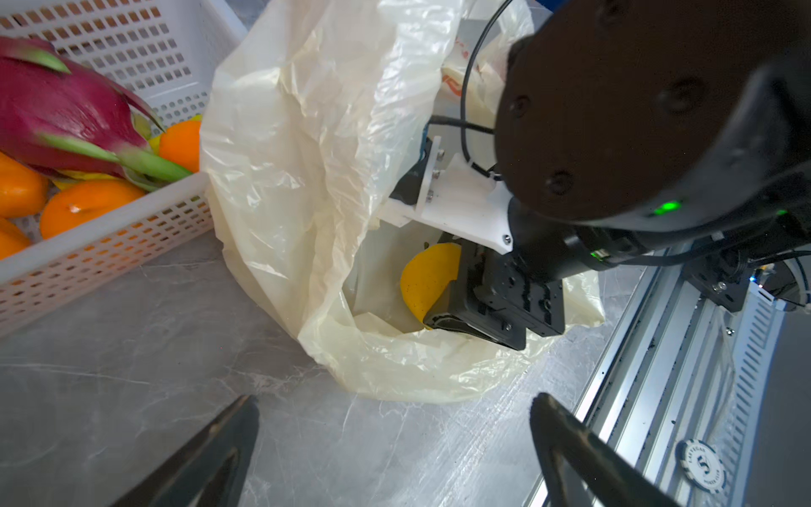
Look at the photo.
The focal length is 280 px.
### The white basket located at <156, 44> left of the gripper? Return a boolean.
true

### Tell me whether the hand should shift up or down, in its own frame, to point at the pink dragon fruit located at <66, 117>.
up

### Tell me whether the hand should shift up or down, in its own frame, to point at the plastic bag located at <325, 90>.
up

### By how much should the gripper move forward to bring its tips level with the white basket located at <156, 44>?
~31.8 centimeters

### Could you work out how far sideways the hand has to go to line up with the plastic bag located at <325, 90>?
3.1 centimeters left

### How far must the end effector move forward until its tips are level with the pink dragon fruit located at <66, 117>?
~16.0 centimeters

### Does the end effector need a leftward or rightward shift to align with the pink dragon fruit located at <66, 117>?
left

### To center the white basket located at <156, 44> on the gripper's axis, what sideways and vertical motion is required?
27.0 centimeters left, 13.6 centimeters up

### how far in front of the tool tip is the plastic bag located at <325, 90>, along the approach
~7.6 centimeters

